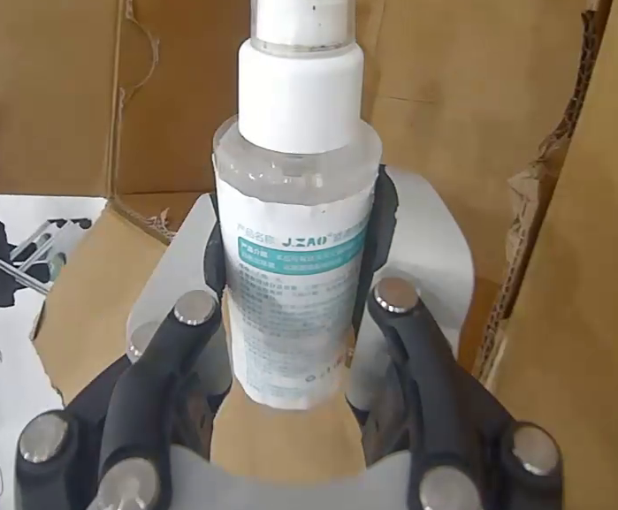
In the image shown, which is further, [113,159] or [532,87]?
[113,159]

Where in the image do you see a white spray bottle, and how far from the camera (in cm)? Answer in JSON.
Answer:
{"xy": [299, 153], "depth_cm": 9.3}

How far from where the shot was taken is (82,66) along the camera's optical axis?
0.937 feet

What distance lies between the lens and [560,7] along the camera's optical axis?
0.234 m

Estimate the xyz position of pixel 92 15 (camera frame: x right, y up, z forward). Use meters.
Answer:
(-0.155, 0.167, 0.275)

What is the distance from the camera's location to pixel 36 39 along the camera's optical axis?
0.262 meters

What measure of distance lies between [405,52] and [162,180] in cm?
22.3

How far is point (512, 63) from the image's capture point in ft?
0.848

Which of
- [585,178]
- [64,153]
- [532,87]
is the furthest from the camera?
[64,153]

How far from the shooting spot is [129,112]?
0.317 meters

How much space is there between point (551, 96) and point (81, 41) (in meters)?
0.316

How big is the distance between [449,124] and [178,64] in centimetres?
21.6

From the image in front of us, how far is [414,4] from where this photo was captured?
0.292 metres

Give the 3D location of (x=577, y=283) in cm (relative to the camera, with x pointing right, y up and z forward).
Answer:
(7.4, -0.8, 11.9)

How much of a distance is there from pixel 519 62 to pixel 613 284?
20.0 centimetres

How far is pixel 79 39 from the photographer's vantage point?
27.7cm

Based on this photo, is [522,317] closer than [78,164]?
Yes

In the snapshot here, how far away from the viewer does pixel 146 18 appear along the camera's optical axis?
0.296 metres
